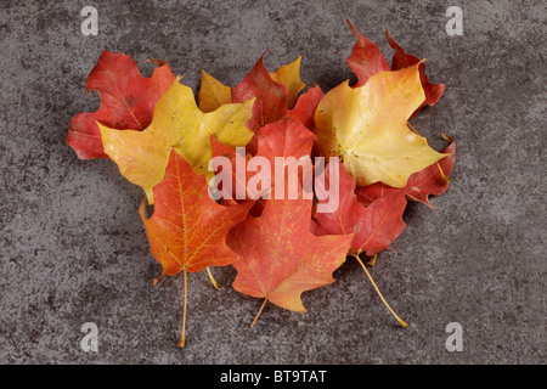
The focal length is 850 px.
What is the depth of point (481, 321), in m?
0.634
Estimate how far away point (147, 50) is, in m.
0.703
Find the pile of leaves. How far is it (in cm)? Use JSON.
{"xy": [268, 131], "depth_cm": 59.1}
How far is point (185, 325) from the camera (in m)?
0.627
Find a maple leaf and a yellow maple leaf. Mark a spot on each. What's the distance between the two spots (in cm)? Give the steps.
Maple leaf: at (285, 235), depth ≈ 59.9 cm
Yellow maple leaf: at (176, 136), depth ≈ 62.9 cm
Offset in the image plane ≈ 10.7 cm
Depth offset = 62.9 - 59.9 = 3.0 cm
Total distance = sqrt(offset in the image plane^2 + depth offset^2) = sqrt(10.7^2 + 3.0^2) = 11.1 cm
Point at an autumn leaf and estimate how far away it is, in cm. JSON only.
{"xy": [189, 223], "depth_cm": 59.8}
